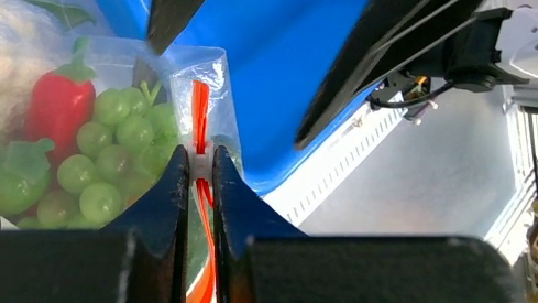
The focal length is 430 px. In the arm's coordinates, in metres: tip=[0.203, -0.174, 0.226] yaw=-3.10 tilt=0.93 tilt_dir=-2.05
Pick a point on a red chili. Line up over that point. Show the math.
Red chili: pixel (61, 106)
Spot straight below the gripper: (113, 123)
Offset right in the picture ≈ -0.022 m
Offset up in the picture ≈ 0.009 m
Picture right, in the arm's axes = (cos(yaw), sin(yaw)) = (cos(-3.10), sin(-3.10)) = (-0.999, -0.042)
Picture up, in the arm's axes = (-sin(yaw), cos(yaw)) = (0.042, -0.999)
Move = offset right × picture right + offset up × picture up = -0.022 × (-0.999, -0.042) + 0.009 × (0.042, -0.999) = (0.022, -0.008) m
Goal = tip + move = (0.203, -0.174) + (0.022, -0.008) = (0.225, -0.182) m
Distance to move = √(0.022² + (-0.008)²) = 0.023 m
Lined up before moving (within 0.02 m)? 0.023 ≥ 0.02, so no
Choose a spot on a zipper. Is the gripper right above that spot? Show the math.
Zipper: pixel (200, 111)
Spot straight below the gripper: (113, 123)
Offset right in the picture ≈ -0.001 m
Offset up in the picture ≈ 0.015 m
Picture right, in the arm's axes = (cos(yaw), sin(yaw)) = (cos(-3.10), sin(-3.10)) = (-0.999, -0.042)
Picture up, in the arm's axes = (-sin(yaw), cos(yaw)) = (0.042, -0.999)
Move = offset right × picture right + offset up × picture up = -0.001 × (-0.999, -0.042) + 0.015 × (0.042, -0.999) = (0.002, -0.015) m
Goal = tip + move = (0.203, -0.174) + (0.002, -0.015) = (0.205, -0.189) m
Distance to move = √(0.002² + (-0.015)²) = 0.015 m
Lined up (within 0.02 m)? 0.015 < 0.02, so yes
